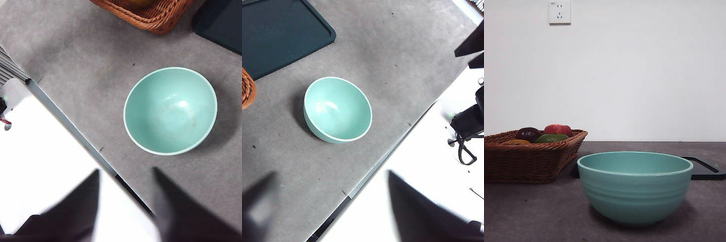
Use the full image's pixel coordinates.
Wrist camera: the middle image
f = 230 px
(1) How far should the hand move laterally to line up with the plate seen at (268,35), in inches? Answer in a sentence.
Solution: Centering the tool tip on the plate seen at (268,35) calls for a sideways translation of 5.0 inches left.
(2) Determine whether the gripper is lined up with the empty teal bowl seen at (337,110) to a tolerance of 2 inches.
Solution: No
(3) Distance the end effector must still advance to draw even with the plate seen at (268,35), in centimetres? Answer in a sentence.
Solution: Projected onto the approach axis, the distance from the fingertips to the plate seen at (268,35) comes to 37.6 centimetres.
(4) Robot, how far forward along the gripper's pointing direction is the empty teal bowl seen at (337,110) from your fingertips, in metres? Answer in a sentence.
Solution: To be level with the empty teal bowl seen at (337,110), the gripper must still advance 0.310 metres.
